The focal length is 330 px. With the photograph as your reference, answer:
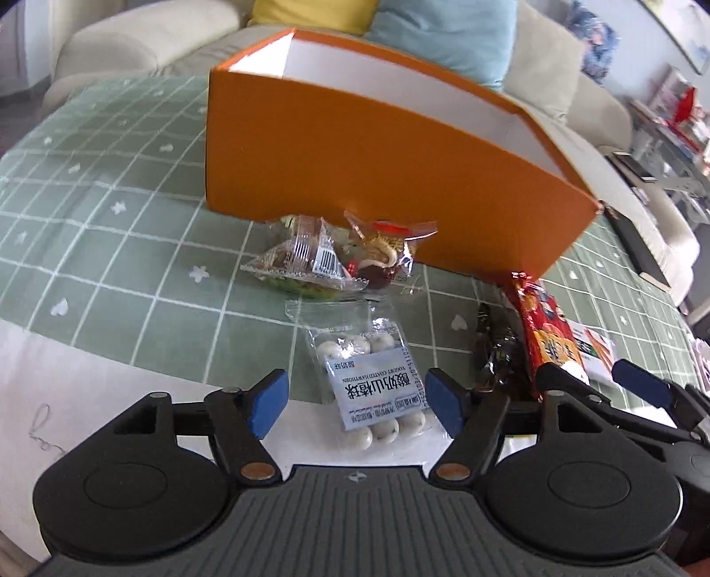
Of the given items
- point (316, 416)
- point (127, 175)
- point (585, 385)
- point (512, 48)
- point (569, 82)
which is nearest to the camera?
point (585, 385)

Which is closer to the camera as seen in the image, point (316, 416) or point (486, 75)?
point (316, 416)

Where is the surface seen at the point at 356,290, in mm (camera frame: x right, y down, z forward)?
(0, -4, 203)

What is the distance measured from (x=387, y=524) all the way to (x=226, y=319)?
0.168 m

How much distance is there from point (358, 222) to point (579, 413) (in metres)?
0.180

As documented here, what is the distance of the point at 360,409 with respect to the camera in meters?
0.164

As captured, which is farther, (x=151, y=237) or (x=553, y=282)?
(x=553, y=282)

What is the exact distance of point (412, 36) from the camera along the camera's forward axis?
0.709 m

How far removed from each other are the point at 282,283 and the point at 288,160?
7.9 centimetres

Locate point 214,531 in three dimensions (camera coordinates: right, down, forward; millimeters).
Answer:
(-24, 40, 43)

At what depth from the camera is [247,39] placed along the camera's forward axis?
1.772ft

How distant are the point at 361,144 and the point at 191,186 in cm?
15.6

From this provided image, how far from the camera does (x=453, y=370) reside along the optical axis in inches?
8.46

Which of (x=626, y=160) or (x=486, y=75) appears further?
(x=626, y=160)

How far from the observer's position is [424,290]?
0.249 meters

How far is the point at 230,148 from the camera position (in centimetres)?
18.9

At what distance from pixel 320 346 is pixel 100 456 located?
14.3 cm

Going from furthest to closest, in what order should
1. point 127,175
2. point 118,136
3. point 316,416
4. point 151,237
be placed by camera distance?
point 118,136 > point 127,175 > point 151,237 > point 316,416

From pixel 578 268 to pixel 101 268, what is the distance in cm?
49.0

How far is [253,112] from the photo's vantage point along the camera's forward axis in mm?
168

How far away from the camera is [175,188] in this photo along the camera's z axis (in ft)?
0.786

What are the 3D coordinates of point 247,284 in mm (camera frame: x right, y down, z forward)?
(-72, -8, 208)

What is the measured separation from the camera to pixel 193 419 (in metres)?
0.084
